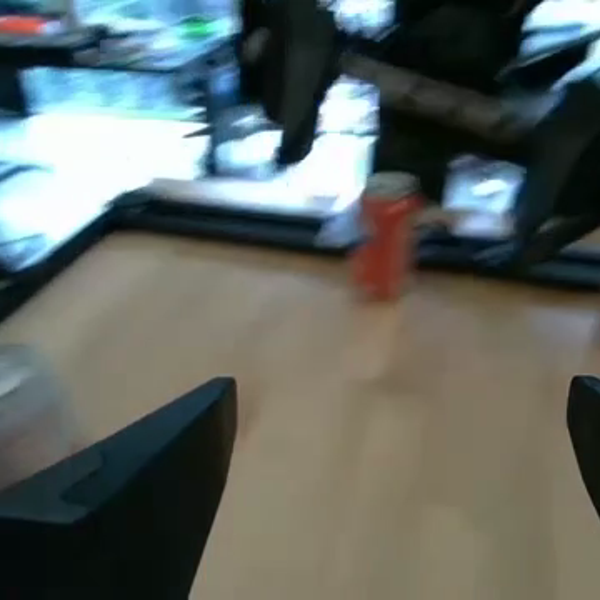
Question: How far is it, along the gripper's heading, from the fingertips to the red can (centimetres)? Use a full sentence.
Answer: To be level with the red can, the gripper must still advance 41.2 centimetres.

